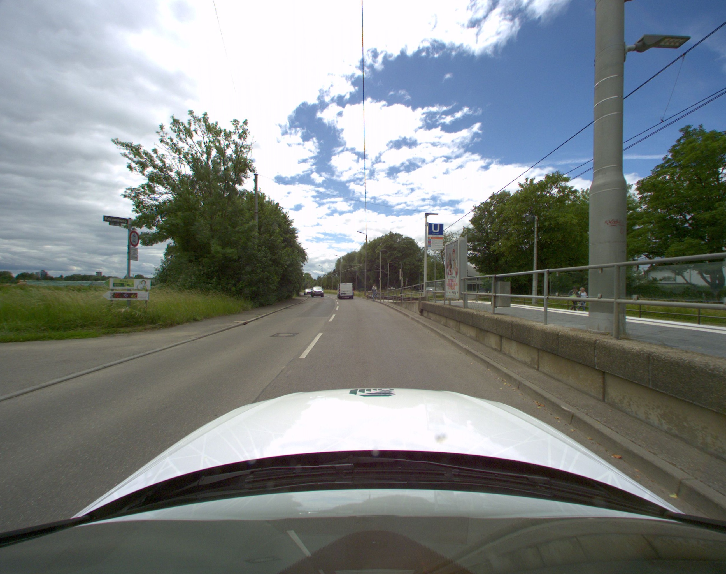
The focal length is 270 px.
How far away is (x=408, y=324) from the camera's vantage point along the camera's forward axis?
10.8 metres

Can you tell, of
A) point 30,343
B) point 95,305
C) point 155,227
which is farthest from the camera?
point 155,227

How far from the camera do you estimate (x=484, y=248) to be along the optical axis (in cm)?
3756

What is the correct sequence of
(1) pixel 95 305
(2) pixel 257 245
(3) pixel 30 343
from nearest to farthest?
(3) pixel 30 343 < (1) pixel 95 305 < (2) pixel 257 245

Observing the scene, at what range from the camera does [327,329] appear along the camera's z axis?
9753mm

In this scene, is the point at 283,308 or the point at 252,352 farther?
the point at 283,308

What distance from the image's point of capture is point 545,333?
4.06 m

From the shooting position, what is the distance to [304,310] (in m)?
17.9

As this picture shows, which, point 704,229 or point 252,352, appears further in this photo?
point 704,229

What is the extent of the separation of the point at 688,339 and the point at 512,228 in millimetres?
27353

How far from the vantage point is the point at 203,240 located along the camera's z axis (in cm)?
1658

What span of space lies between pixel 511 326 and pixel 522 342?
43 cm

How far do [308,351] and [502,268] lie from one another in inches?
1352

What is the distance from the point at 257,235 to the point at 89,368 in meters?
15.1

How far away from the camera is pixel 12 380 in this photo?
14.7ft

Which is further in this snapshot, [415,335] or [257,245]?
[257,245]

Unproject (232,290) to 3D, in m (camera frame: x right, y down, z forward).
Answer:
(-9.06, 0.35, 18.11)

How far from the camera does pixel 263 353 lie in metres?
6.41

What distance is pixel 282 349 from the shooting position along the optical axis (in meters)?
6.79

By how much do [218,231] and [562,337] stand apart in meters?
22.5

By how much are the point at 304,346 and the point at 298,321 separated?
18.4 ft

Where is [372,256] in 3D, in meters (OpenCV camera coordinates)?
(1.25, -8.20, 77.47)

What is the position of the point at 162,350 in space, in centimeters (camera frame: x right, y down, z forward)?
(-511, 158, 674)
